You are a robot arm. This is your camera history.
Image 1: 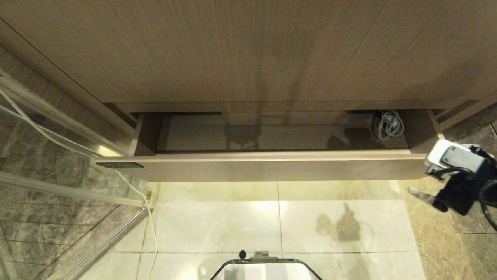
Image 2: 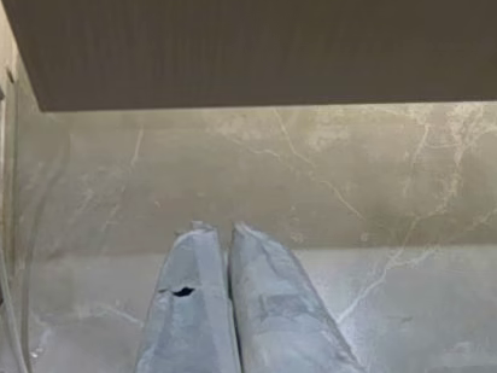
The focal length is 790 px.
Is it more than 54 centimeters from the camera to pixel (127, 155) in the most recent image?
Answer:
Yes.
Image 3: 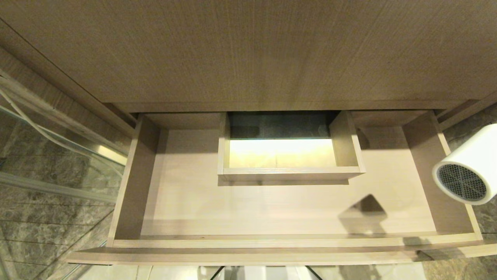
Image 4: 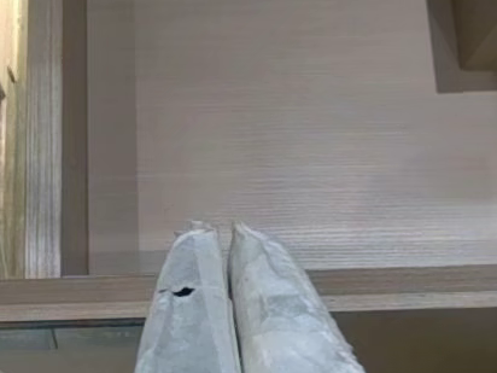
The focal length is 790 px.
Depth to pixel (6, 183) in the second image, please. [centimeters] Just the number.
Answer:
66.8
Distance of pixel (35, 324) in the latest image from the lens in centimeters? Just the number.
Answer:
25.1
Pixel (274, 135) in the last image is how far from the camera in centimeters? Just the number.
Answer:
48.8
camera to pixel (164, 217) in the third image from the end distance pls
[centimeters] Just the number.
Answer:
69.0
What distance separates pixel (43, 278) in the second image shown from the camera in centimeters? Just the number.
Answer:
65.7
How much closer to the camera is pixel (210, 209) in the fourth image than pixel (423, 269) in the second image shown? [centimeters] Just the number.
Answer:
23.5
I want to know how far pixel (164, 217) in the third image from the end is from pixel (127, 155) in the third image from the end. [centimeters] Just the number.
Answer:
6.7
